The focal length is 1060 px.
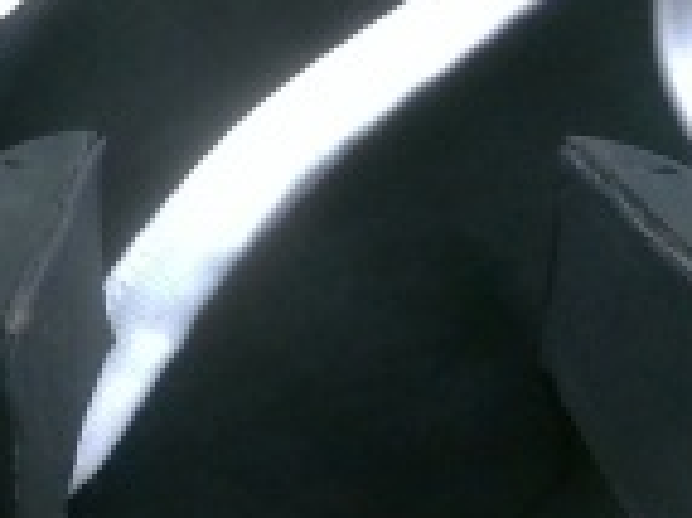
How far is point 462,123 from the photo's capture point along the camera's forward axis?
4.91 inches

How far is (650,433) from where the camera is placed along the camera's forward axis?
0.283 feet

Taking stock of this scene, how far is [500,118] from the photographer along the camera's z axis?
0.414 ft

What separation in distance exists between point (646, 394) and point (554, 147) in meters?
0.046

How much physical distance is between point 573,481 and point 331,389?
24 mm

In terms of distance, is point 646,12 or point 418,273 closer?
point 418,273

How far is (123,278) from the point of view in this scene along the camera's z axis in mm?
104

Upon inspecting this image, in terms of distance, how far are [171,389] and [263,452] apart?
0.035ft

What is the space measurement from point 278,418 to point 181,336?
0.041 ft

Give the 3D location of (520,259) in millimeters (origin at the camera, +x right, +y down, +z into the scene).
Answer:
(18, 0, 116)

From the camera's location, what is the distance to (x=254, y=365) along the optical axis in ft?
0.340

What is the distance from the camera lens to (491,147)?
0.408 feet

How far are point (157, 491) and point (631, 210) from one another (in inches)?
1.92

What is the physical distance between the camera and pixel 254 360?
0.104m

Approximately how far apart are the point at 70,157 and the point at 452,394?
0.043 m

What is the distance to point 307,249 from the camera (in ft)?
0.367

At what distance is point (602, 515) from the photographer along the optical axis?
0.335 ft

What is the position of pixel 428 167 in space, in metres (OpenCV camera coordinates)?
(0.009, -0.011, 0.121)

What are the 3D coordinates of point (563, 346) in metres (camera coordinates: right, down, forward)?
(0.020, 0.008, 0.101)
